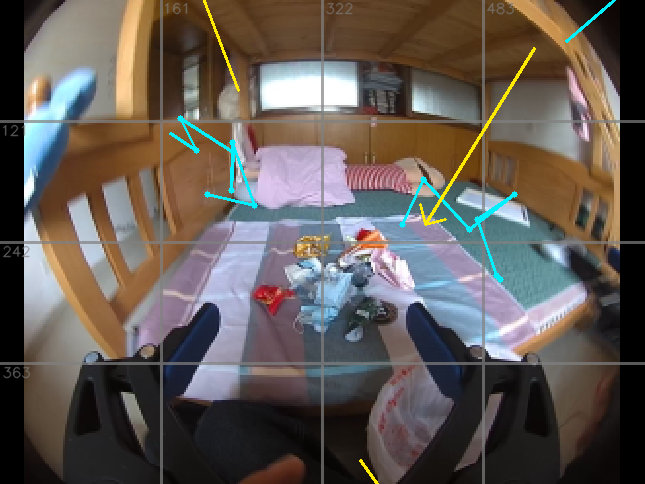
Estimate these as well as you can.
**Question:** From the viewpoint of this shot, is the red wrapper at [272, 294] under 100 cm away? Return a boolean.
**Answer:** true

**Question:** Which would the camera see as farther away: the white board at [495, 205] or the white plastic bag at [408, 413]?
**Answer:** the white board

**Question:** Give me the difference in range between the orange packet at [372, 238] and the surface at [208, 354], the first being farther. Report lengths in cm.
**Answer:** 21.7 cm

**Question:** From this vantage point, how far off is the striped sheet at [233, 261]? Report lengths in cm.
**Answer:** 67.1 cm

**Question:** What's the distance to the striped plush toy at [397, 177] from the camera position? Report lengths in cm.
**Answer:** 127.7 cm

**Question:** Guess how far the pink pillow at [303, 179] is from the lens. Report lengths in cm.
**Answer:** 111.4 cm

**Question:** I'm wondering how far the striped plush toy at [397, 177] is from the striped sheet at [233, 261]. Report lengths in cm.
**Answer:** 105.9 cm

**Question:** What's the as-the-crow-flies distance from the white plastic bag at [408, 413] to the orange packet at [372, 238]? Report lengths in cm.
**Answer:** 42.9 cm

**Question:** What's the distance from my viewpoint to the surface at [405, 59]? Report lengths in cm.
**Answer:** 116.4 cm

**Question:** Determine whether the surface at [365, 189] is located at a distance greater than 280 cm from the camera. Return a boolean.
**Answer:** false

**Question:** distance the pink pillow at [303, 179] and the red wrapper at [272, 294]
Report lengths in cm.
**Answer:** 74.6 cm

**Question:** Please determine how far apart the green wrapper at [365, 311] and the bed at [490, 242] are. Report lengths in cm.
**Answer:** 68.8 cm

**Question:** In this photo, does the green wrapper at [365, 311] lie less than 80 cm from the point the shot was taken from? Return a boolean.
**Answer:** true

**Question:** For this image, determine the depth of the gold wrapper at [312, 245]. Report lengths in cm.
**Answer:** 67.6 cm

